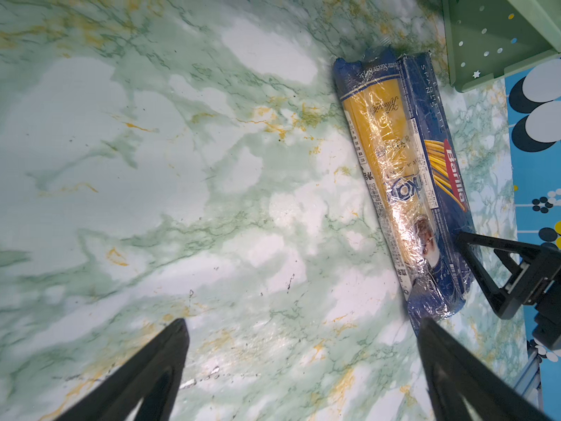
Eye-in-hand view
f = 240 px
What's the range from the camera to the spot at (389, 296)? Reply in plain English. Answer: It's about 10.0 inches away.
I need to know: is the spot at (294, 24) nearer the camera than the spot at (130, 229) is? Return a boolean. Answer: false
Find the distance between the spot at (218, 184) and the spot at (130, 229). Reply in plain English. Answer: My estimate is 2.2 inches.
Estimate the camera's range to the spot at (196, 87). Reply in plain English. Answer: About 6.4 inches from the camera.
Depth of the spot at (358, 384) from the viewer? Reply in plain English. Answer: Estimated at 9.1 inches.
